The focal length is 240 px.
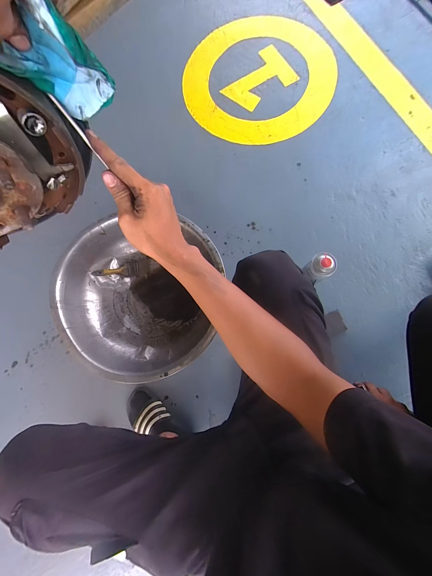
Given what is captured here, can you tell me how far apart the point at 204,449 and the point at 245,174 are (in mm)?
857

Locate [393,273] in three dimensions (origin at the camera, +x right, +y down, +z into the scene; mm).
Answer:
(586, -48, 791)

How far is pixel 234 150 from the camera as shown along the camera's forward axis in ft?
2.97

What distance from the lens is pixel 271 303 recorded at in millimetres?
359

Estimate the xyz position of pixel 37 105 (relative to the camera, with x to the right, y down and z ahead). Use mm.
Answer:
(-160, -164, 215)

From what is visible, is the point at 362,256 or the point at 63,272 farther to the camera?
the point at 362,256

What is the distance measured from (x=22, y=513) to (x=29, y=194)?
15.59 inches

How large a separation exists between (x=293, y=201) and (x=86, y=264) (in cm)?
73.0

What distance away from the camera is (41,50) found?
212 mm

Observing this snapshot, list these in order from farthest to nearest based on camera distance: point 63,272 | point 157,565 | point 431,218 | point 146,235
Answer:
1. point 431,218
2. point 63,272
3. point 157,565
4. point 146,235

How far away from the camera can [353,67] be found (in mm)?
863

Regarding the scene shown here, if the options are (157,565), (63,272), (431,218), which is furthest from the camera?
(431,218)

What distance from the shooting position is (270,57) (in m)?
0.92

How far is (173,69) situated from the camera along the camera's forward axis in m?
0.96

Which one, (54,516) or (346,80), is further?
(346,80)

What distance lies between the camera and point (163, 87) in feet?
3.10

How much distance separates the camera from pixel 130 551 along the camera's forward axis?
337 mm

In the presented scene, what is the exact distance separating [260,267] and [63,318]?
61.8 cm

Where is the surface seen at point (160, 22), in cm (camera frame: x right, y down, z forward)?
(-22.5, -107.2, 96.8)

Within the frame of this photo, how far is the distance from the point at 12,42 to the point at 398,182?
1.00 m

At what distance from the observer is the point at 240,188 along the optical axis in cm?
89.2

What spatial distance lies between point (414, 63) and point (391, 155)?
345mm

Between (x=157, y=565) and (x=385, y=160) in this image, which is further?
(x=385, y=160)
